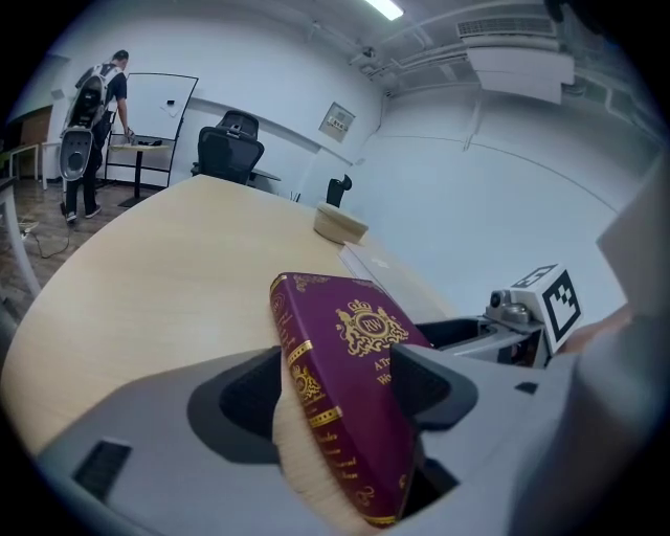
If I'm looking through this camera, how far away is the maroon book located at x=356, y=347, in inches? Somewhere near 4.8 inches.
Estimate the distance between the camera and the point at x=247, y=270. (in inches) 8.1 inches, roughly.
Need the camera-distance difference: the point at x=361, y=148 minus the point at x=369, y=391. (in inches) The gap is 91.1 inches.
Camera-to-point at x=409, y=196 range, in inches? Roughly 66.7 inches from the viewpoint.
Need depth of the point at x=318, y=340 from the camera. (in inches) That's 4.4 inches.
